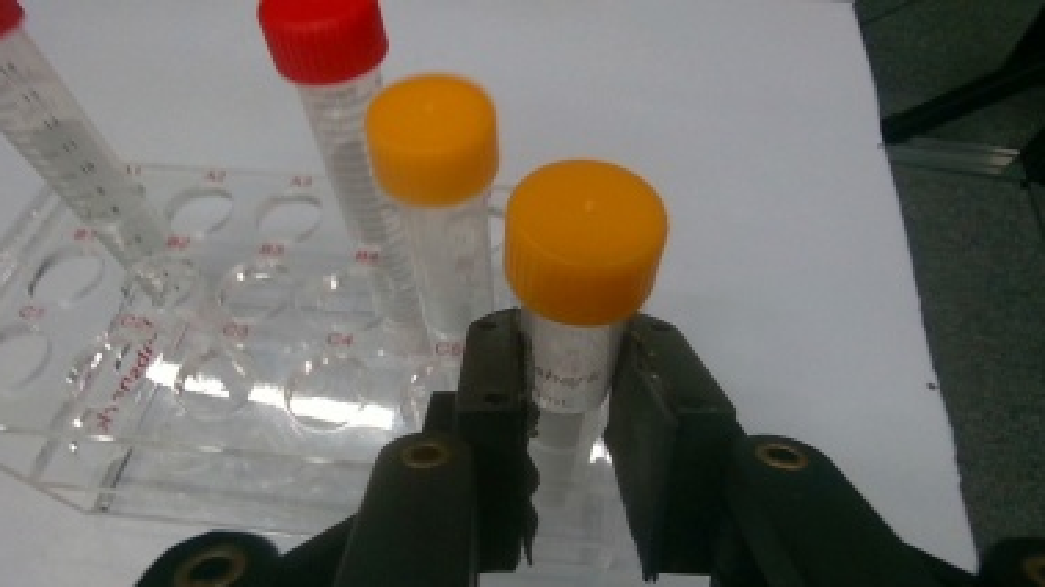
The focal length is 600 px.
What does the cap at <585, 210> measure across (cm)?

Approx. 1.6 cm.

